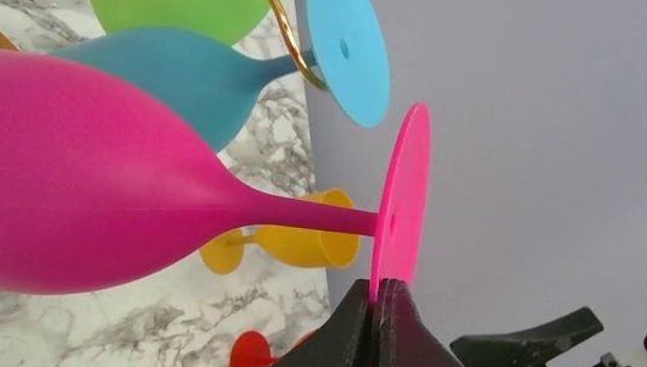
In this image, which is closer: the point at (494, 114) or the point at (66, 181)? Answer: the point at (66, 181)
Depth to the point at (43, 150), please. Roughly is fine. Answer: 153 mm
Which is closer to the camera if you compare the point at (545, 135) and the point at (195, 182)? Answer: the point at (195, 182)
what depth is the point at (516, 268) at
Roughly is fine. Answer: 726 mm
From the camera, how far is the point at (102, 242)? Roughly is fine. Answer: 158 mm
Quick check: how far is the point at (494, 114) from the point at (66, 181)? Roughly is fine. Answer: 684 mm
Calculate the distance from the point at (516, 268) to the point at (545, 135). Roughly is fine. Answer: 194 mm
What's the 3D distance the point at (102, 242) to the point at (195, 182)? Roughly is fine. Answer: 30 mm
